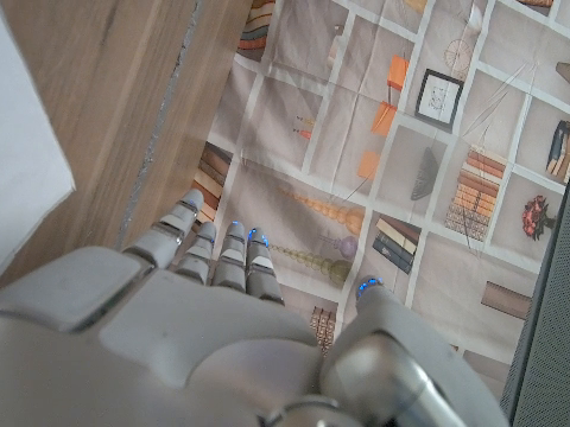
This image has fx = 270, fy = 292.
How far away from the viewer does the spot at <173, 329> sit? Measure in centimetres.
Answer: Approximately 5.9 centimetres.
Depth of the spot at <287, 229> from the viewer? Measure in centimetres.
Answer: Approximately 56.8 centimetres.
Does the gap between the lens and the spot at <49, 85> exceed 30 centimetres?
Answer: No.
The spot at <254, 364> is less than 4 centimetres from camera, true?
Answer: No.
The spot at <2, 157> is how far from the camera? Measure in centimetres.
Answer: Approximately 11.1 centimetres.
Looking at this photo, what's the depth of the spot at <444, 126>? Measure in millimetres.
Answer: Approximately 622 millimetres.
